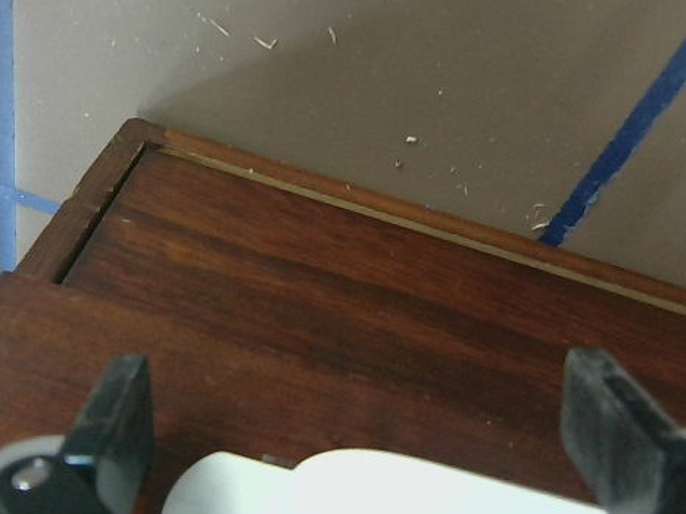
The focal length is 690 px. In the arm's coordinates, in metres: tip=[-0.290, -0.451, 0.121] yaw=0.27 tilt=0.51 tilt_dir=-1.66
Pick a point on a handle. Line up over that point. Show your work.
Handle: at (383, 502)
Going straight down, the gripper lands at: (405, 88)
Gap right in the picture: about 0.010 m (measured in the arm's xy plane; from this camera angle, the point appears left of the landing spot)
Gap up in the picture: about -0.043 m
Picture right, in the arm's axes = (cos(yaw), sin(yaw)) = (cos(0.27), sin(0.27)) = (0.964, 0.267)
Picture up, in the arm's axes = (-sin(yaw), cos(yaw)) = (-0.267, 0.964)
Move = gap right * picture right + gap up * picture up = 0.010 * (0.964, 0.267) + (-0.043) * (-0.267, 0.964) = (0.021, -0.039) m
Target = tip + move = (-0.290, -0.451) + (0.021, -0.039) = (-0.269, -0.490) m
Length of the move = sqrt(0.021^2 + (-0.039)^2) = 0.044 m
Lined up already (within 0.02 m)? 0.044 >= 0.02, so no
